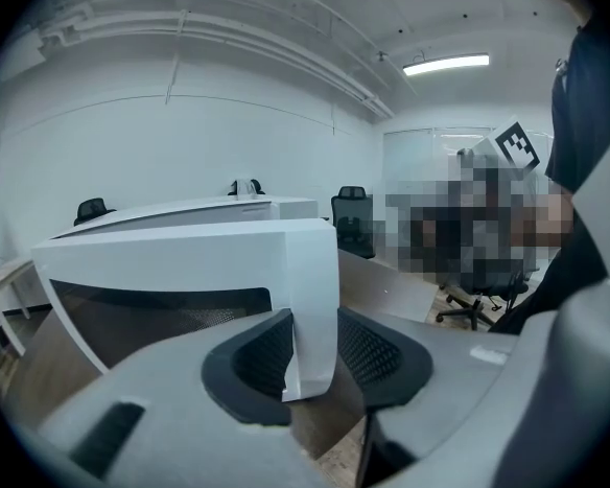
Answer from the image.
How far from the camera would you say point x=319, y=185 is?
2.49 m
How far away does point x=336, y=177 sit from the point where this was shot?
2.68 m
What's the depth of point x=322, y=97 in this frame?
2.02 m
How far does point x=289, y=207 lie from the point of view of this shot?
0.24 m
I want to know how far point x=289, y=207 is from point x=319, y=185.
2.45 m
